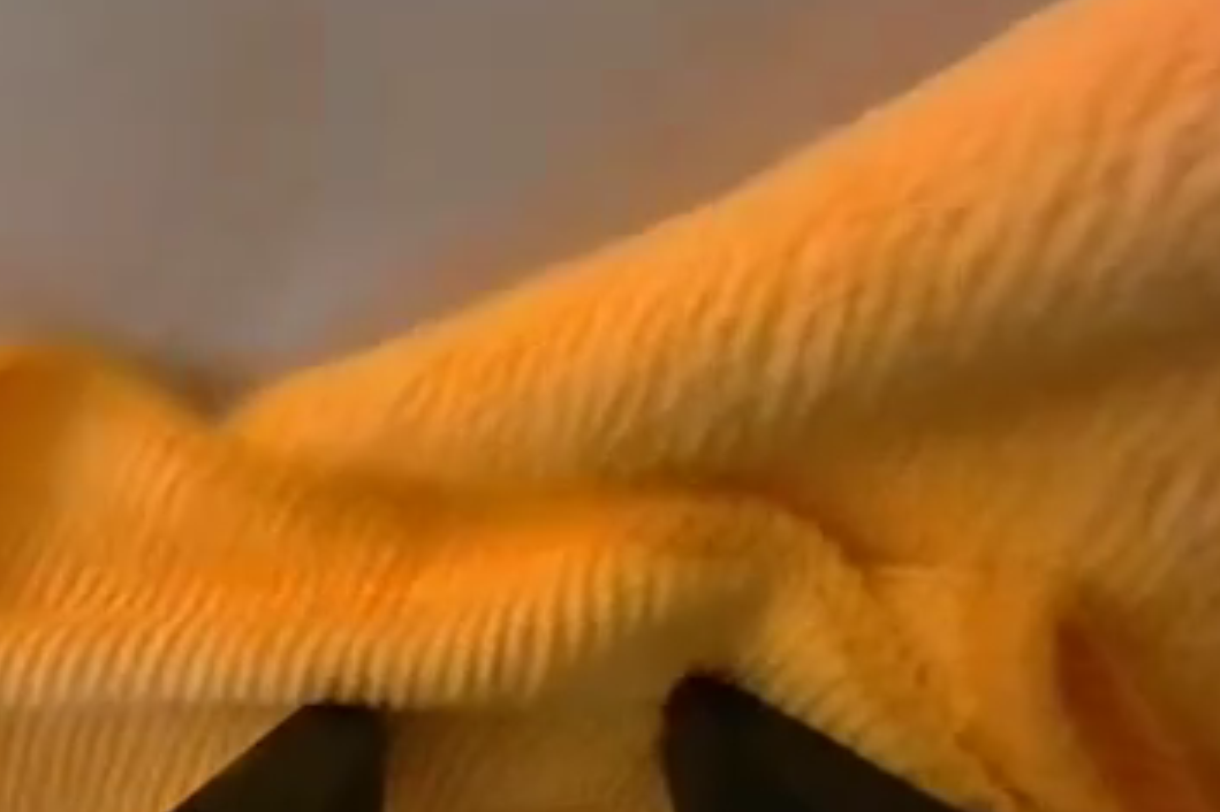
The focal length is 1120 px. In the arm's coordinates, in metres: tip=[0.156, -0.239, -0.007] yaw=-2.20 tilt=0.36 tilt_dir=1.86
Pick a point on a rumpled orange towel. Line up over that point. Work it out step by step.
Rumpled orange towel: at (713, 561)
Spot straight below the gripper: (547, 730)
Error right in the picture ≈ 0.013 m
Error up in the picture ≈ 0.024 m
Picture right, in the arm's axes = (cos(yaw), sin(yaw)) = (cos(-2.20), sin(-2.20)) = (-0.589, -0.808)
Picture up, in the arm's axes = (-sin(yaw), cos(yaw)) = (0.808, -0.589)
Move = error right * picture right + error up * picture up = 0.013 * (-0.589, -0.808) + 0.024 * (0.808, -0.589) = (0.012, -0.025) m
New position = tip + move = (0.156, -0.239) + (0.012, -0.025) = (0.168, -0.264) m
Length of the move = sqrt(0.012^2 + (-0.025)^2) = 0.028 m
Lined up already (within 0.02 m)? 0.028 >= 0.02, so no
